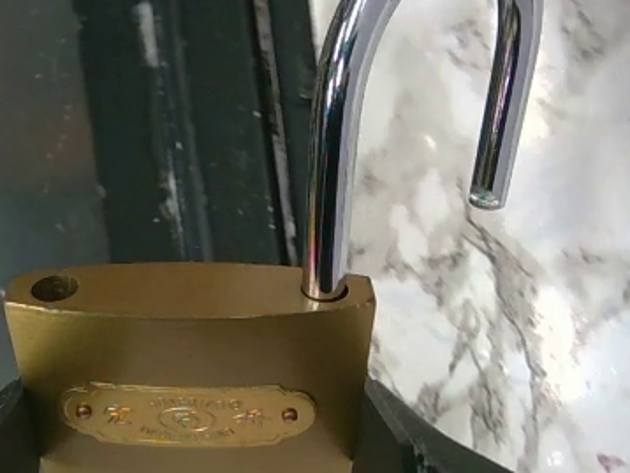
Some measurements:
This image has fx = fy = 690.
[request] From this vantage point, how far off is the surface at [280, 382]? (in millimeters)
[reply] Its depth is about 126 millimeters.
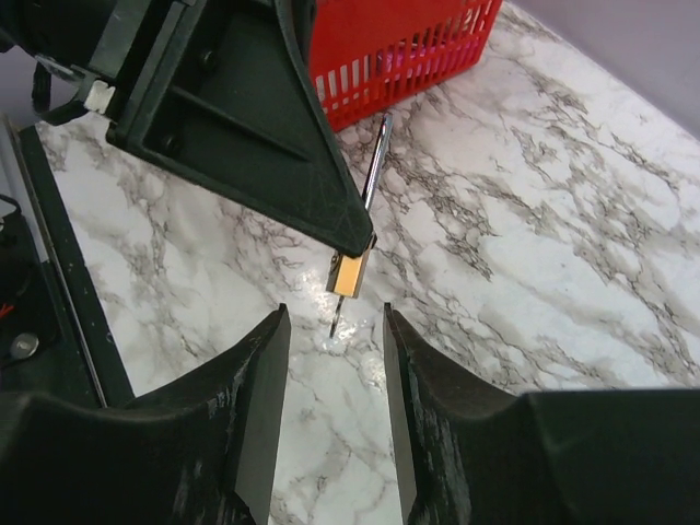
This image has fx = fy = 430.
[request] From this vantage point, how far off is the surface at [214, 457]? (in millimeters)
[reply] Its depth is about 68 millimeters.
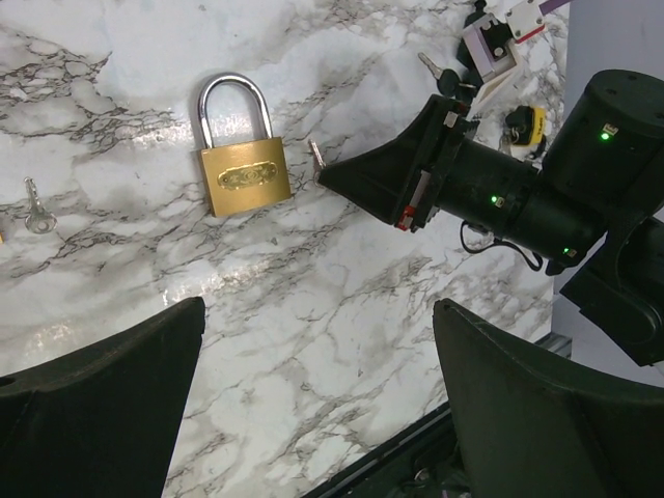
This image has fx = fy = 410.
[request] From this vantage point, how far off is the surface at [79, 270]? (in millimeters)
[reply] Its depth is about 267 millimeters.
